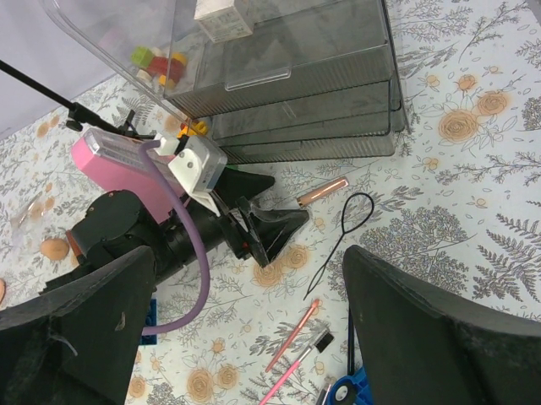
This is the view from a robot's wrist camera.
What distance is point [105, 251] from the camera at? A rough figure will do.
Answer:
The distance between the camera and point [105, 251] comes out to 31 centimetres.
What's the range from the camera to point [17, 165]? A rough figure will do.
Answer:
The picture puts point [17, 165] at a depth of 79 centimetres.
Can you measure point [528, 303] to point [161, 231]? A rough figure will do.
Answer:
Between point [528, 303] and point [161, 231], the distance is 36 centimetres.
